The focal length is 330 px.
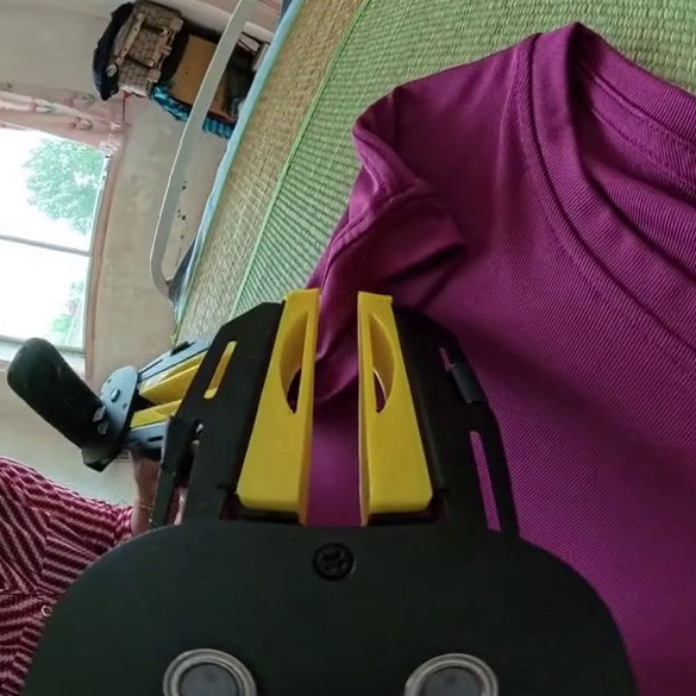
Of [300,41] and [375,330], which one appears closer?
[375,330]

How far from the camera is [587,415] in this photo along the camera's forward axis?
0.100 meters

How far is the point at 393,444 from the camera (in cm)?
7.5

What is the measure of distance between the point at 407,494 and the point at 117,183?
2688mm

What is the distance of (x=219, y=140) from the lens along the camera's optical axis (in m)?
1.964

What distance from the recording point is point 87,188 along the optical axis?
6.037 feet

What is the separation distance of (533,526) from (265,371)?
0.114 metres

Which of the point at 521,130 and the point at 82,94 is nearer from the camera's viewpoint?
the point at 521,130

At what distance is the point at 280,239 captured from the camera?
0.319m

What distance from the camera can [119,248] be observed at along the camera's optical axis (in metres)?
2.161

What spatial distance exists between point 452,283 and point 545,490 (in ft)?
0.315

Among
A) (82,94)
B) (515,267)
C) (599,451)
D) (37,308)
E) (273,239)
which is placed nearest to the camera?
(599,451)

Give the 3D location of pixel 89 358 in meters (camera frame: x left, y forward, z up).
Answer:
(2.441, 2.609, -0.173)

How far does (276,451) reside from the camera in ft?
0.234

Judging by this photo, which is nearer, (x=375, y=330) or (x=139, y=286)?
(x=375, y=330)

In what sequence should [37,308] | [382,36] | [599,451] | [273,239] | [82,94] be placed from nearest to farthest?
[599,451] → [382,36] → [273,239] → [82,94] → [37,308]

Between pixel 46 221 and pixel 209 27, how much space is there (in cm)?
197.1

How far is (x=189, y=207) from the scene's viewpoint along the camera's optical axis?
2176 mm

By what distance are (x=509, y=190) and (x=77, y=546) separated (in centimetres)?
55.9

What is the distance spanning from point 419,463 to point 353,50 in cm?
35.2

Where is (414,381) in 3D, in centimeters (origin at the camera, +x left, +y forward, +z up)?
(-1.8, 8.8, -0.9)

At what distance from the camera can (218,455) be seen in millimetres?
68

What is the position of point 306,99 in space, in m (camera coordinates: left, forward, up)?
(0.045, 0.311, 0.281)
